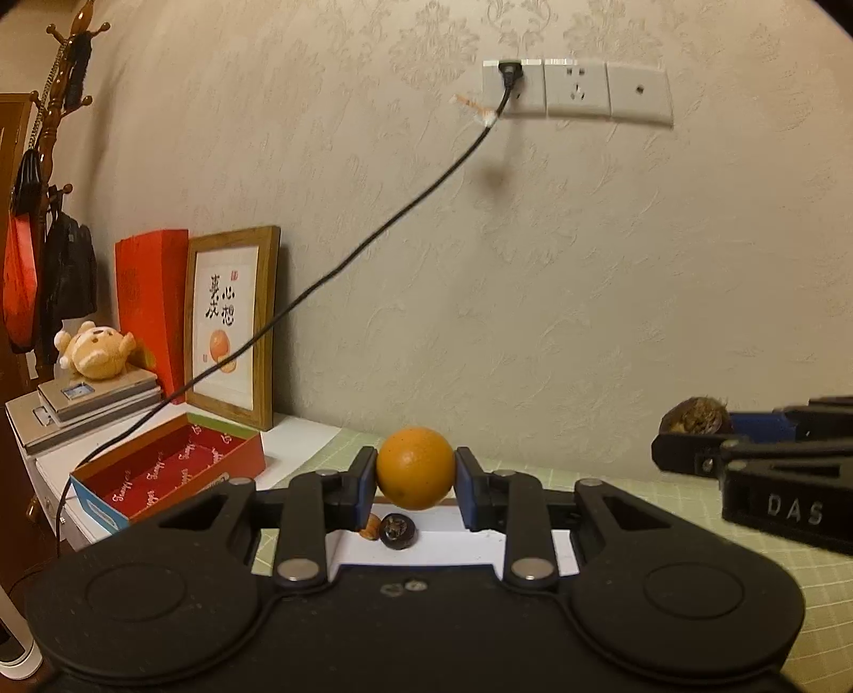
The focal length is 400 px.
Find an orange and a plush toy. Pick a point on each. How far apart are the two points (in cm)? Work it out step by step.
Orange: at (416, 467), depth ≈ 13.4 cm
Plush toy: at (96, 352), depth ≈ 62.3 cm
Gap across the image ≈ 67.2 cm
Depth gap = 62.3 - 13.4 = 48.9 cm
Distance = √(gap across the image² + depth gap²) = √(67.2² + 48.9²) = 83.1 cm
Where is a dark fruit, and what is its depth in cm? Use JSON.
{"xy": [398, 532], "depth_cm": 37.7}
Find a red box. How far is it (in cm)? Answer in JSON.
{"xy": [149, 260], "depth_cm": 66.6}
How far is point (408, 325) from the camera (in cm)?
59.2
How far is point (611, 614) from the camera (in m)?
0.045
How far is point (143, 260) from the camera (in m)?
0.674
